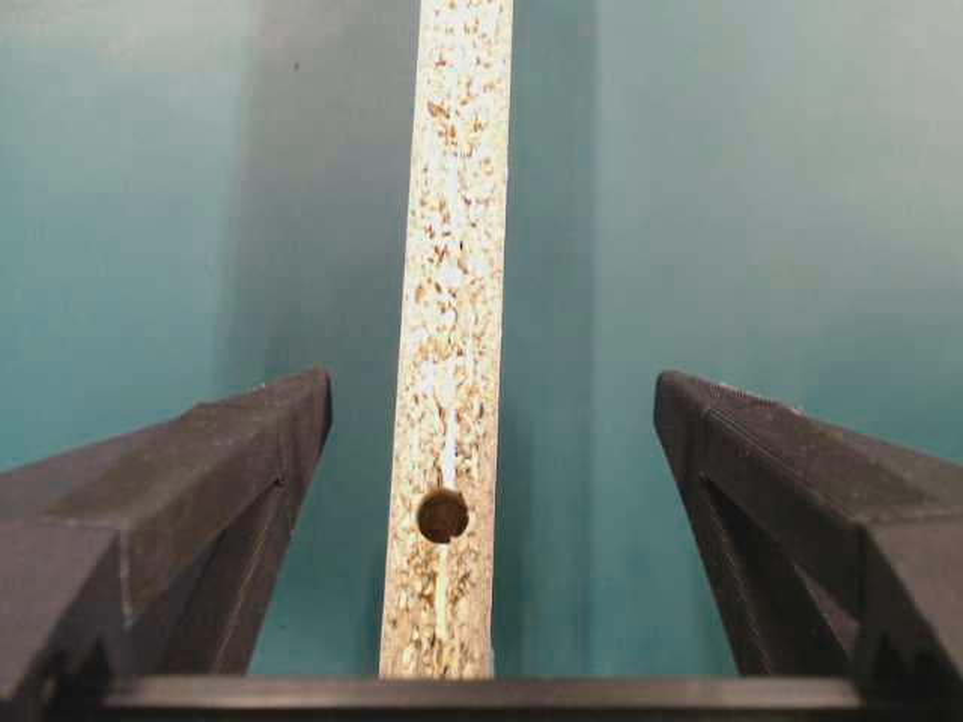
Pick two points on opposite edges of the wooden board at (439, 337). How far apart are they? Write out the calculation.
Real size ≈ 1.5 cm
Edge pixels: (401, 336), (502, 340)
Size in the image = sqrt((502 - 401)^2 + (340 - 336)^2) = 101 px
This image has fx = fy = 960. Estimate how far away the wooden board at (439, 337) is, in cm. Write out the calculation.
Depth = focal length * real size / size in the image = 960 * 1.5 / 101 = 14.3 cm
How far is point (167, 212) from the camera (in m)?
0.196
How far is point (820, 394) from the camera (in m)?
0.190
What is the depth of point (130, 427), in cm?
18.7
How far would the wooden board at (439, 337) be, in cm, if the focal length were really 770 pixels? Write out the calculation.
Depth = focal length * real size / size in the image = 770 * 1.5 / 101 = 11.4 cm
